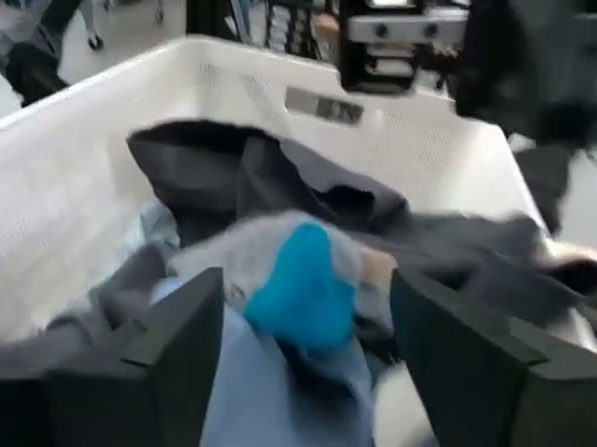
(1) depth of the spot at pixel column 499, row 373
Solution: The spot at pixel column 499, row 373 sits 6.7 cm from the camera.
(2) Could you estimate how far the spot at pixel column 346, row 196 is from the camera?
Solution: Measured from the camera, the spot at pixel column 346, row 196 is 28.3 cm away.
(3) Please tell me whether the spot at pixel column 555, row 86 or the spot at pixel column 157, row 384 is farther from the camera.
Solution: Comparing the spot at pixel column 555, row 86 with the spot at pixel column 157, row 384, the object at greater depth is the spot at pixel column 555, row 86.
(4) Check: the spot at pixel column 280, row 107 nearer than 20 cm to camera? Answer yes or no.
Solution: no
